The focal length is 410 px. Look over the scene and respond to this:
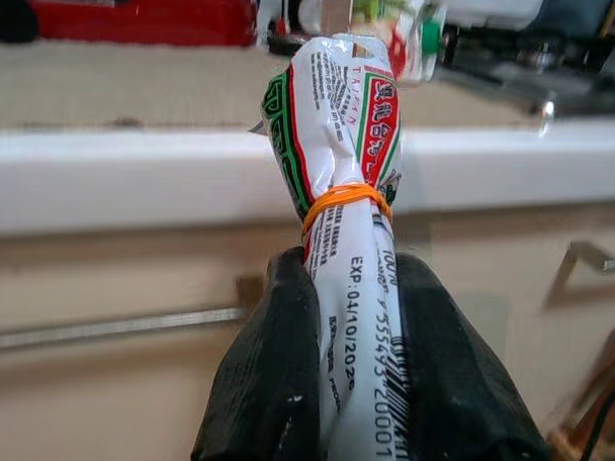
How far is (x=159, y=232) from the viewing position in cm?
22.9

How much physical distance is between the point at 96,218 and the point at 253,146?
88mm

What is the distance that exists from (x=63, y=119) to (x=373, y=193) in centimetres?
18.5

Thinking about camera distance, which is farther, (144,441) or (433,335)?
(144,441)

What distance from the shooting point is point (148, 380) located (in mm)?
290

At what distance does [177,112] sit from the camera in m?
0.232

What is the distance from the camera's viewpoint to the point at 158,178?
0.675ft

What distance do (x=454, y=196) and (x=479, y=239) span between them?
0.194 feet

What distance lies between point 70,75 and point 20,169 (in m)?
0.135

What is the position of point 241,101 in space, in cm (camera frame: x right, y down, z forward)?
(-4.2, -8.2, 26.5)

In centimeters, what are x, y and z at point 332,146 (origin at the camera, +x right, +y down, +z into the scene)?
(0.6, -2.1, 10.3)

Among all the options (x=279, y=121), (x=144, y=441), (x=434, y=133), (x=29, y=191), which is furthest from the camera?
(x=144, y=441)

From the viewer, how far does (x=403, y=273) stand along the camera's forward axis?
3.01 inches

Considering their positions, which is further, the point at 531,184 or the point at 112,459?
the point at 112,459

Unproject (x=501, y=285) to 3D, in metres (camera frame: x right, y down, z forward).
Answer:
(0.156, 0.045, 0.328)

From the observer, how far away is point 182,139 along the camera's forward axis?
206 millimetres

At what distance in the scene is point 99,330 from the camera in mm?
248

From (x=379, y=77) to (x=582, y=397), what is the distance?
0.497 meters

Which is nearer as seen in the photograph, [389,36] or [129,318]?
[129,318]

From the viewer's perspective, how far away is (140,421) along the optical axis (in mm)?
316

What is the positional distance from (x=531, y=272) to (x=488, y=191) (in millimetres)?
112

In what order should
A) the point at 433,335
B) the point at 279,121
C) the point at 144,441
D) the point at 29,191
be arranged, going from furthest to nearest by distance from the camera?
the point at 144,441 → the point at 29,191 → the point at 279,121 → the point at 433,335

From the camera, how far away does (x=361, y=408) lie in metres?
0.060
